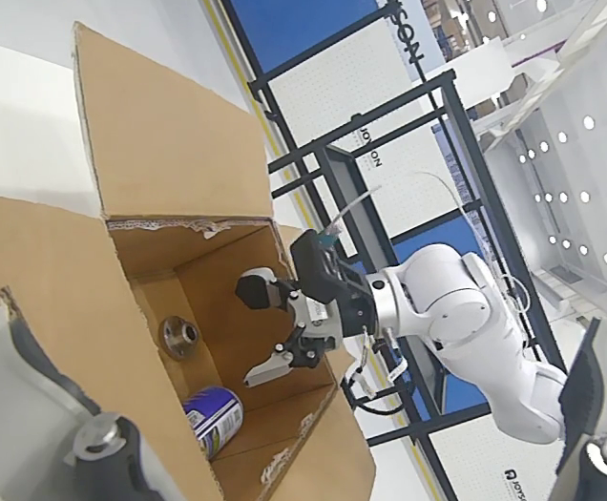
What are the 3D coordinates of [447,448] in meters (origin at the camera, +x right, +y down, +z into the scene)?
(1.078, 1.501, 3.222)

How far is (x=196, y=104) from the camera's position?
44.5 cm

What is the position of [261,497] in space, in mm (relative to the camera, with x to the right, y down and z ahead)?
(-34, 191, 341)

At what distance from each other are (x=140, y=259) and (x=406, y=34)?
322.0 centimetres

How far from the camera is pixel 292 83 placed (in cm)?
336.7

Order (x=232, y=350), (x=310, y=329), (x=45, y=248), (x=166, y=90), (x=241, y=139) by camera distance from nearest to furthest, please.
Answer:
(x=45, y=248) < (x=166, y=90) < (x=310, y=329) < (x=241, y=139) < (x=232, y=350)

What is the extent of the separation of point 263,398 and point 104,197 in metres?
0.38

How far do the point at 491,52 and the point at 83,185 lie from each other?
16.196 ft

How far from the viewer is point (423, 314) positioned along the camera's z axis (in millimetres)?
489

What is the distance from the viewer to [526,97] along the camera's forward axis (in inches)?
214.45

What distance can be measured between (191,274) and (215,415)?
21.9cm

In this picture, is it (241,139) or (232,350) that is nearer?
(241,139)

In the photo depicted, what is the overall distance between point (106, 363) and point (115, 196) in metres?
0.13

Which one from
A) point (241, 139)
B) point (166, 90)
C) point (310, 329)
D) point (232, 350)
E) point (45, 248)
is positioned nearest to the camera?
point (45, 248)

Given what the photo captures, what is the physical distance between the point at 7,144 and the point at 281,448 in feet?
1.31

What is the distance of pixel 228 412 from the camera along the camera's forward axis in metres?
0.50

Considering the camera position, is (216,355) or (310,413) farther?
(216,355)

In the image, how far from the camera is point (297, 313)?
498 millimetres

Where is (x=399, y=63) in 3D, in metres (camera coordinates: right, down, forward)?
(0.646, -1.257, 3.152)

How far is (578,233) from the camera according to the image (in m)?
5.80

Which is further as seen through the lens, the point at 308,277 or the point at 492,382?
the point at 492,382

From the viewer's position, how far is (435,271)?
50.5 centimetres

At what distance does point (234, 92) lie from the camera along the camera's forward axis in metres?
3.13
